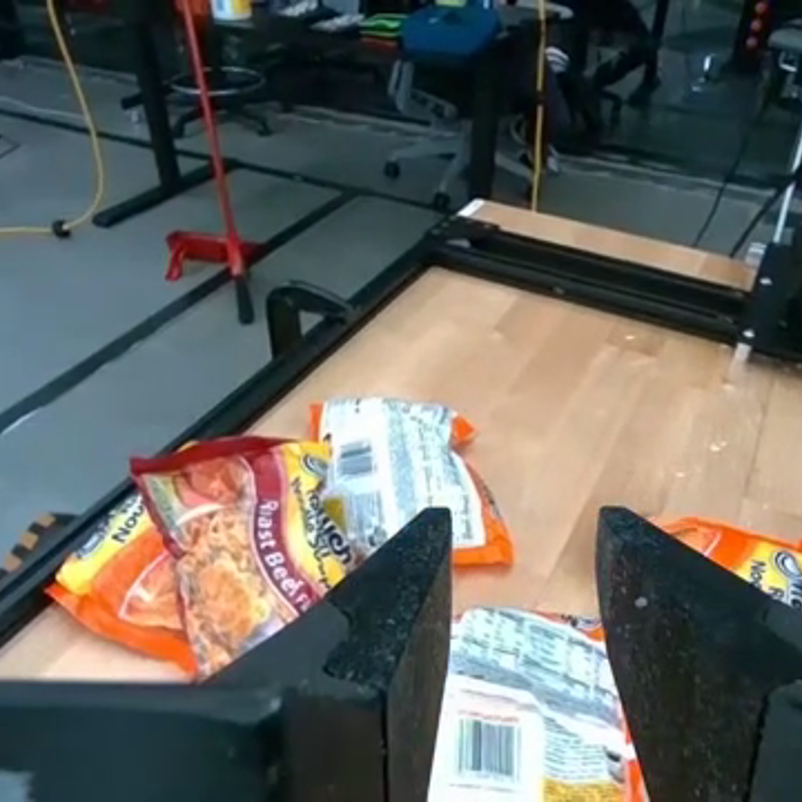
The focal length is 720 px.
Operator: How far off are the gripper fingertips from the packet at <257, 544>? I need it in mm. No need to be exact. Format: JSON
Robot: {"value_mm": 286}
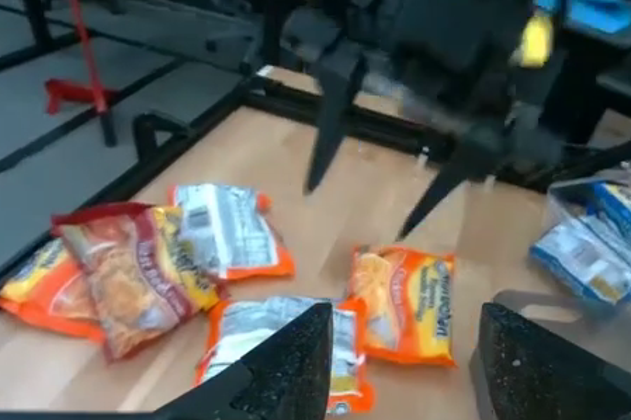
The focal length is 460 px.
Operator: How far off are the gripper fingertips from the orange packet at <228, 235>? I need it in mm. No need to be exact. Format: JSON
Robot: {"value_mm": 394}
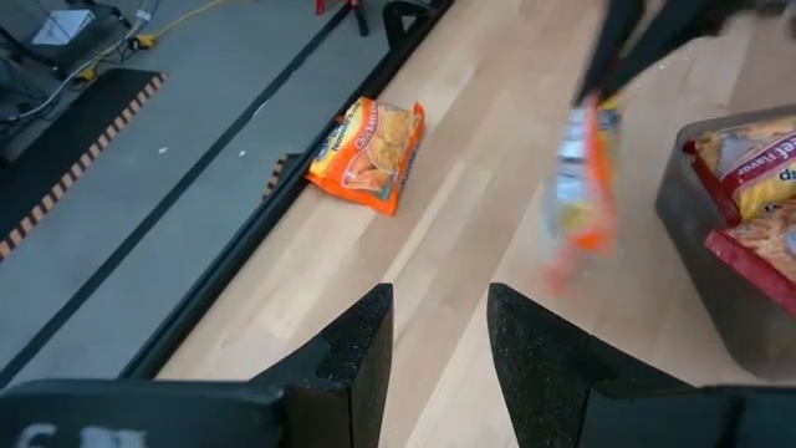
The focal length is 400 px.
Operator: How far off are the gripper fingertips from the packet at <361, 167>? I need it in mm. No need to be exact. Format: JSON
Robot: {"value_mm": 339}
